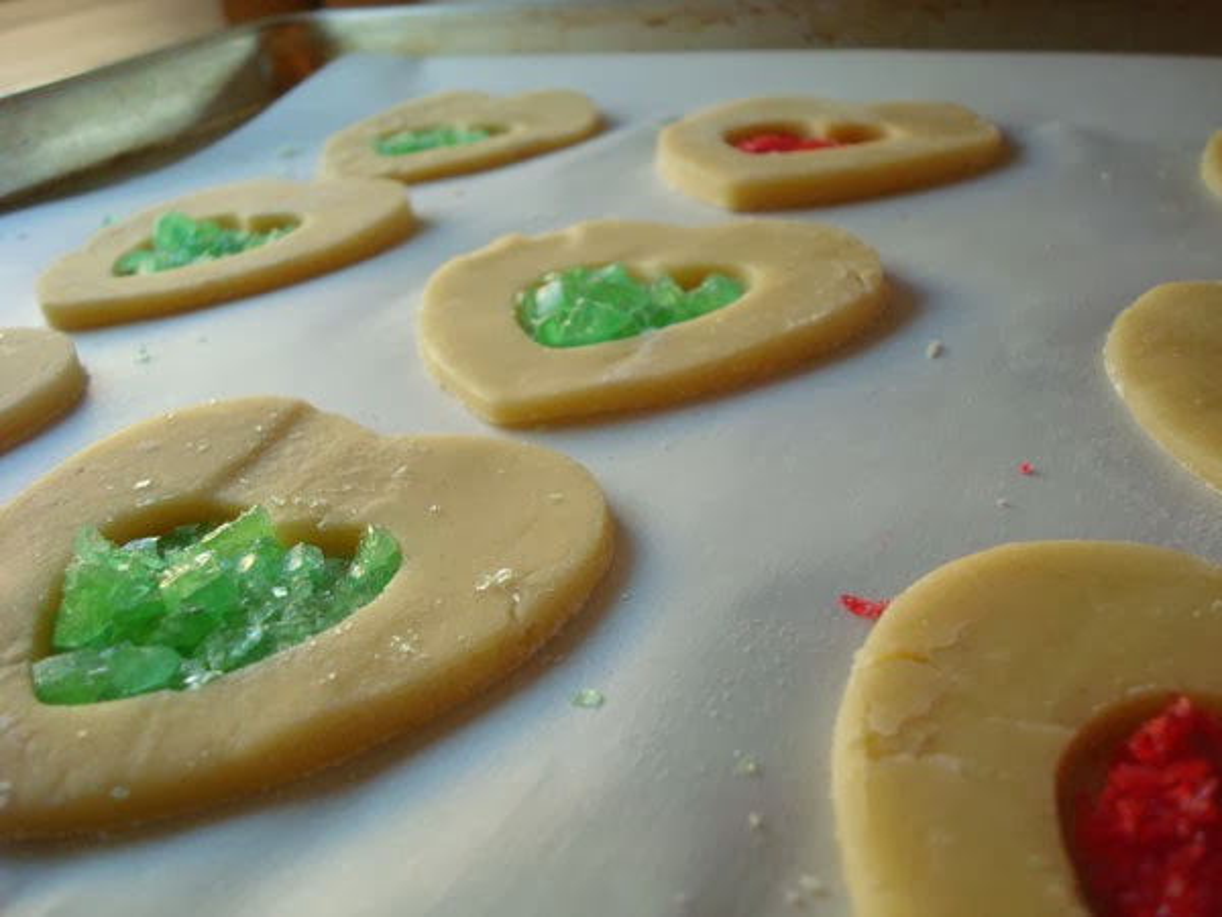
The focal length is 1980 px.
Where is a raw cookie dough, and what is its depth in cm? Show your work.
Location: (664, 359)
Endpoints: (420, 347), (884, 286)
Size in the image = √((884 − 420)² + (347 − 286)²) = 468 px
Real size ≈ 7.0 cm
Depth = focal length × real size ÷ size in the image = 1980 × 7.0 ÷ 468 = 29.6 cm
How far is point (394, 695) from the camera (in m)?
0.23
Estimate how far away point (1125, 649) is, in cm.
22.4
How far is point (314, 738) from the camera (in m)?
0.23
